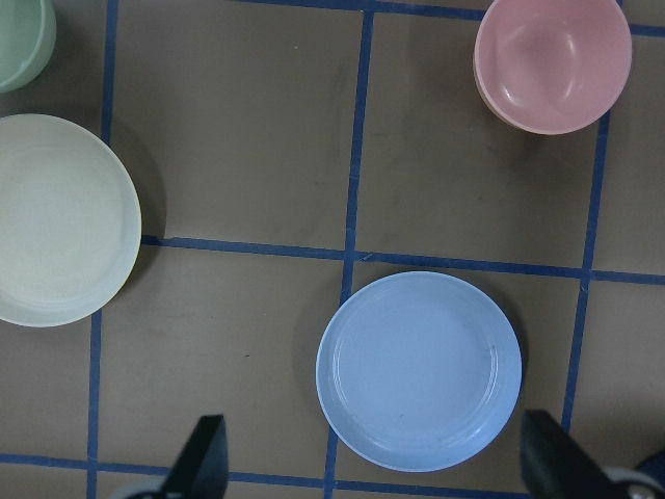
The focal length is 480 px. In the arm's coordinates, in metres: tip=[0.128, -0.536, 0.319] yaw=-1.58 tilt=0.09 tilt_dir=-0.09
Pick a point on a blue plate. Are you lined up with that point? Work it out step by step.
Blue plate: pixel (419, 359)
Going straight down, the gripper lands at: (346, 301)
Offset right in the picture ≈ 0.074 m
Offset up in the picture ≈ -0.064 m
Picture right, in the arm's axes = (cos(yaw), sin(yaw)) = (cos(-1.58), sin(-1.58)) = (-0.009, -1.000)
Picture up, in the arm's axes = (-sin(yaw), cos(yaw)) = (1.000, -0.009)
Move = offset right · picture right + offset up · picture up = 0.074 · (-0.009, -1.000) + (-0.064) · (1.000, -0.009) = (-0.065, -0.073) m
Target = tip + move = (0.128, -0.536) + (-0.065, -0.073) = (0.063, -0.609) m
Length of the move = √((-0.065)² + (-0.073)²) = 0.098 m
Lined up (within 0.02 m)? 0.098 ≥ 0.02, so no
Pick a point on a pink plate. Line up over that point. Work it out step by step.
Pink plate: pixel (551, 57)
Going straight down, the gripper lands at: (346, 301)
Offset right in the picture ≈ 0.201 m
Offset up in the picture ≈ 0.228 m
Picture right, in the arm's axes = (cos(yaw), sin(yaw)) = (cos(-1.58), sin(-1.58)) = (-0.009, -1.000)
Picture up, in the arm's axes = (-sin(yaw), cos(yaw)) = (1.000, -0.009)
Move = offset right · picture right + offset up · picture up = 0.201 · (-0.009, -1.000) + 0.228 · (1.000, -0.009) = (0.226, -0.203) m
Target = tip + move = (0.128, -0.536) + (0.226, -0.203) = (0.354, -0.739) m
Length of the move = √(0.226² + (-0.203)²) = 0.304 m
Lined up before the move (within 0.02 m)? 0.304 ≥ 0.02, so no
